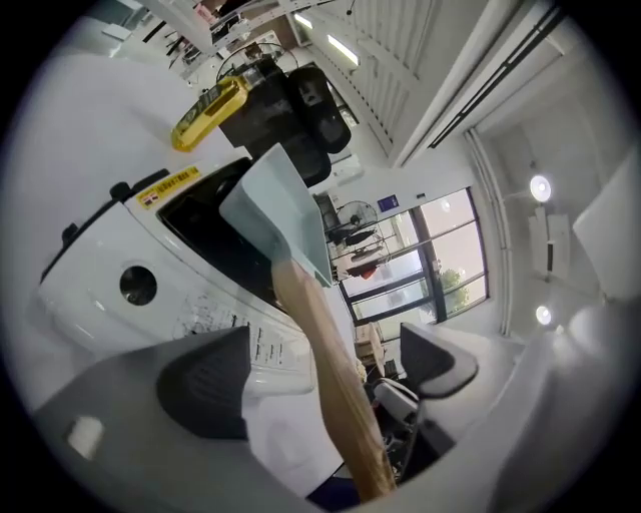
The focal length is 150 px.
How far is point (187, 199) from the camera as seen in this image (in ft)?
0.330

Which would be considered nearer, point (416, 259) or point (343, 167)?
point (343, 167)

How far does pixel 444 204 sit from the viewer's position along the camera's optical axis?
3230mm

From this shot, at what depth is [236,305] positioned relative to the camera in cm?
11.6

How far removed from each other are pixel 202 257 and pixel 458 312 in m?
5.845

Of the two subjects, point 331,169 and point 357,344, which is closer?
point 331,169

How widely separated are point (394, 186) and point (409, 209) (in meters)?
0.666

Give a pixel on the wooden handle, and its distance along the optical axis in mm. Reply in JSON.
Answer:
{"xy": [322, 341], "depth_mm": 71}

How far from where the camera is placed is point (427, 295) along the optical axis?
375.5cm

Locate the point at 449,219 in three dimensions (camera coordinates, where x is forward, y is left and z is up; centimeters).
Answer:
(328.4, -332.6, 94.8)

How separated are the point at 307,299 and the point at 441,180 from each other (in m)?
4.489

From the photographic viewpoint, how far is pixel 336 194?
3.332 m

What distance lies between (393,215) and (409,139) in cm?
171.6

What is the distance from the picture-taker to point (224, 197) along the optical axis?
148 mm

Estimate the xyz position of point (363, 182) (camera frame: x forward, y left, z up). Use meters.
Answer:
(3.214, -0.897, 1.672)

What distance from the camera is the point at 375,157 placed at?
10.074 ft

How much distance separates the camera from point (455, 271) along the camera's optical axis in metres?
3.490

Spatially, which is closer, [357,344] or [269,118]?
[269,118]
